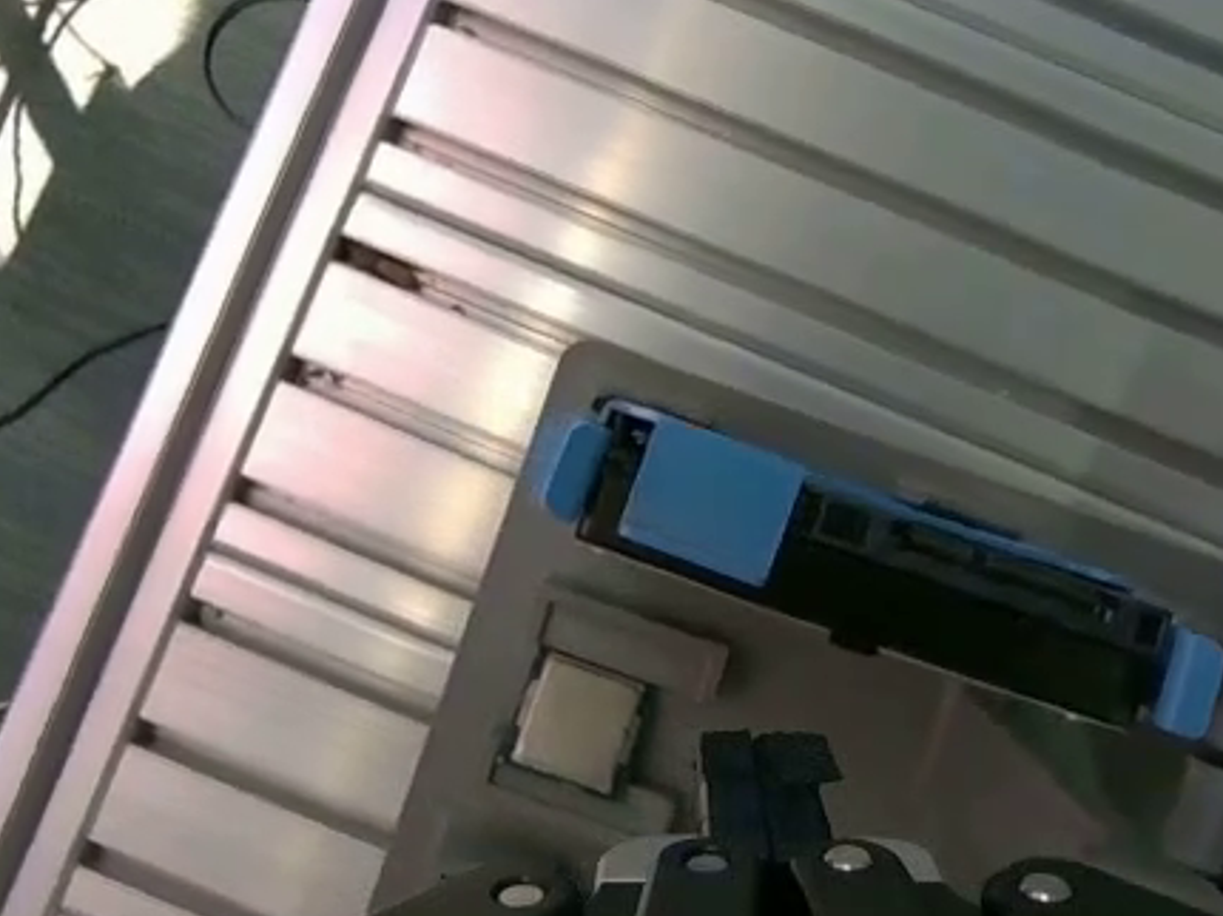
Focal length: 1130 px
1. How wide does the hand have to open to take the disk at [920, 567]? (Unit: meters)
To grasp the disk at [920, 567], the gripper must open about 0.025 m.
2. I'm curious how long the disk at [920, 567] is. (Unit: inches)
The longest measurement of the disk at [920, 567] is around 4.4 in.
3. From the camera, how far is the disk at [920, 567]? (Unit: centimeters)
The z-distance from the camera to the disk at [920, 567] is 19.1 cm.
